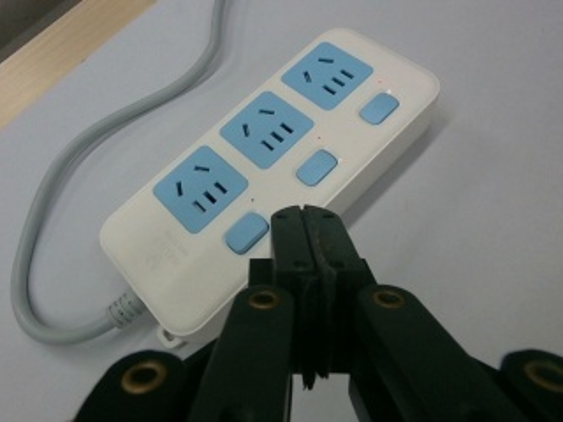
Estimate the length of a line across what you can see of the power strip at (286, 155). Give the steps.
Real size ≈ 16.5 cm
Endpoints: (141, 297), (392, 53)
Size in the image = √((392 − 141)² + (297 − 53)²) = 350 px
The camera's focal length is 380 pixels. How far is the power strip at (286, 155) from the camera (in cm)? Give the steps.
Distance = focal length × real size / size in the image = 380 × 16.5 / 350 = 17.9 cm
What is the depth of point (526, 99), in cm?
20.4
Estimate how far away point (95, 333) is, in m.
0.169
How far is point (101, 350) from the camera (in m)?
0.181
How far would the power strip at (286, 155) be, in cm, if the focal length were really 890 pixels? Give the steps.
Distance = focal length × real size / size in the image = 890 × 16.5 / 350 = 42.0 cm
